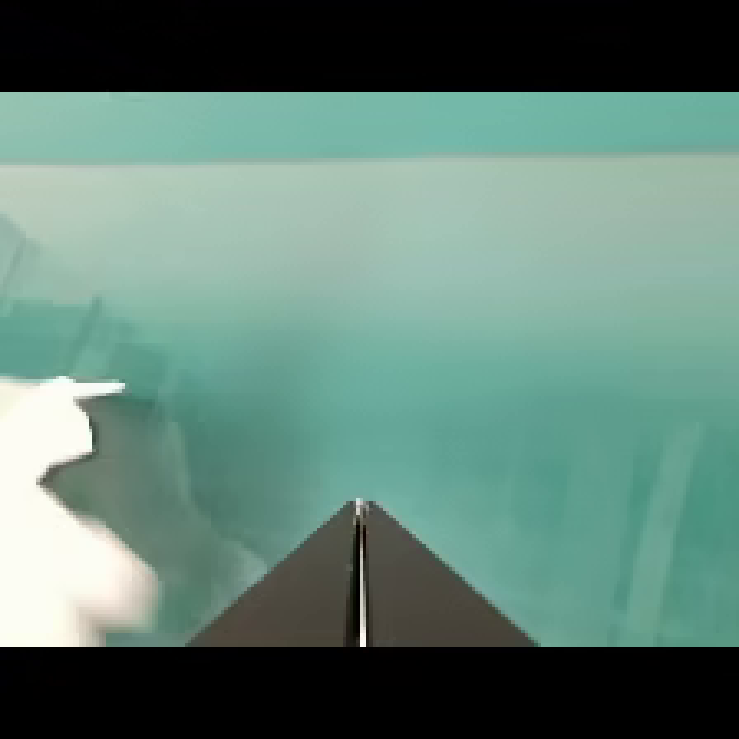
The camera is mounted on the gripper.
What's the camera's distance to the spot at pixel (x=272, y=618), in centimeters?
About 11.1 cm
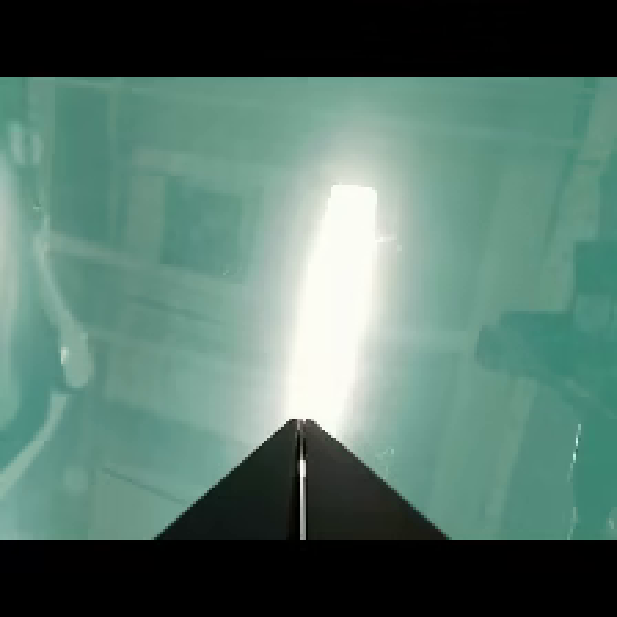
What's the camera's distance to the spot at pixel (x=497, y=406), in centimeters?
About 32.0 cm
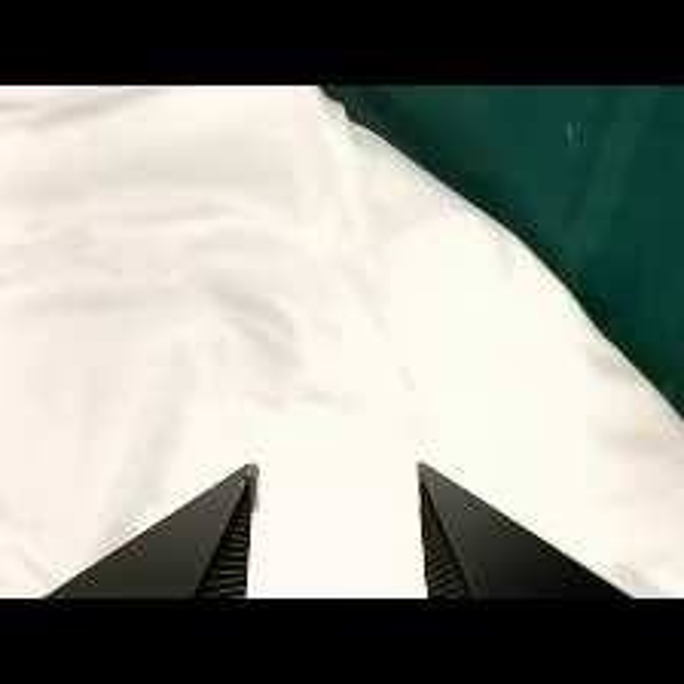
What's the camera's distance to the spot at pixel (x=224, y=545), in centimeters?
About 13.7 cm
